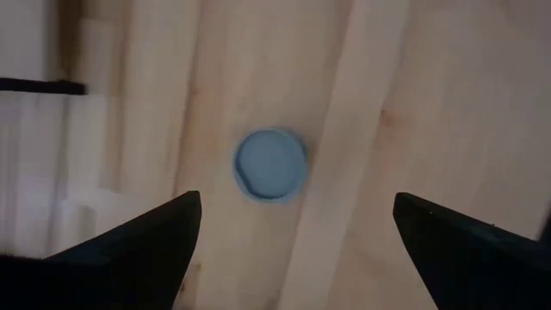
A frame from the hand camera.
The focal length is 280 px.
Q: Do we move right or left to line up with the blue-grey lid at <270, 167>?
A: left
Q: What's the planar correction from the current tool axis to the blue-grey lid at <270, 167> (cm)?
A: 1.7 to the left, then 3.9 down
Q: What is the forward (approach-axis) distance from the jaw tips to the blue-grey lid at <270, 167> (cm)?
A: 13.7
